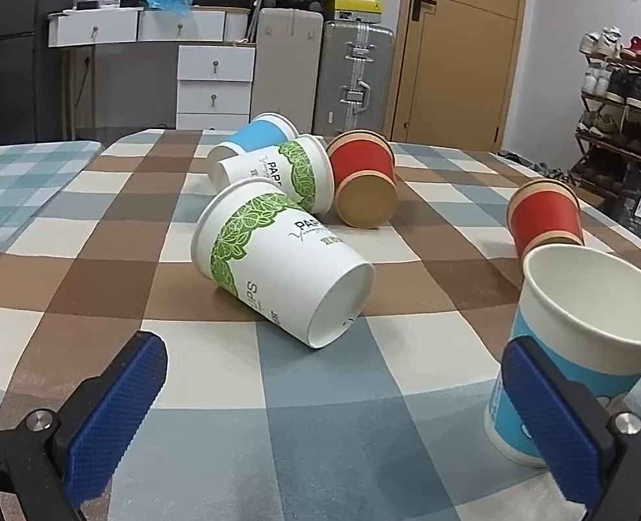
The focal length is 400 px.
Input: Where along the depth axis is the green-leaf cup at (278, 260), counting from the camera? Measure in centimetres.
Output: Approximately 22.4 centimetres.
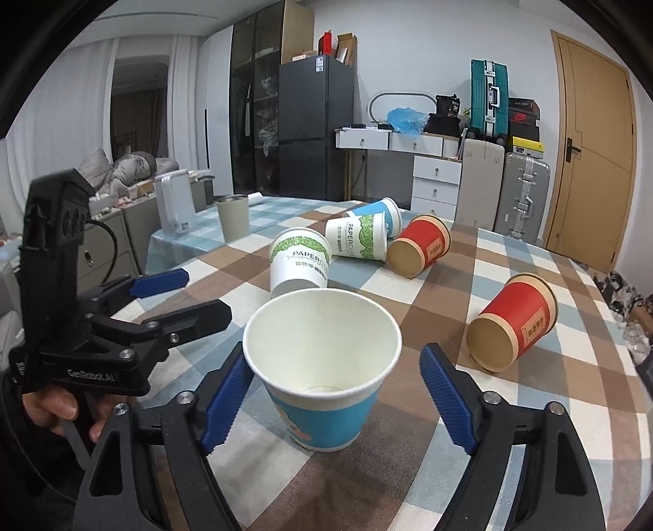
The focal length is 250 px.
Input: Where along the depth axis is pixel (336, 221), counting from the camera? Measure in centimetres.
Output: Approximately 36.4 centimetres.
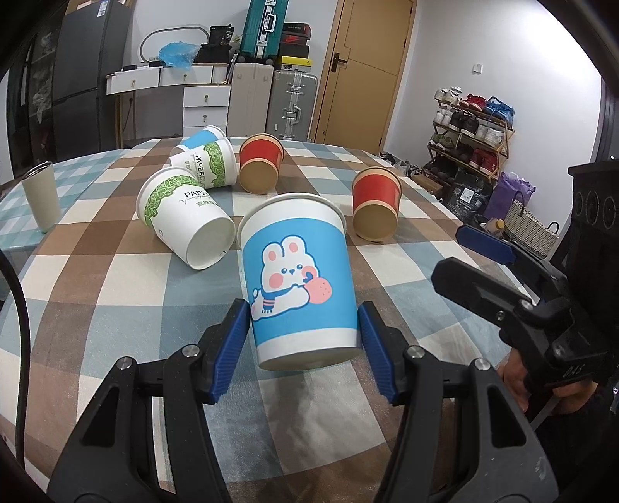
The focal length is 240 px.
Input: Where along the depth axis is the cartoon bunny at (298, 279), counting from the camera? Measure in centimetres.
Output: Approximately 11.6 centimetres.
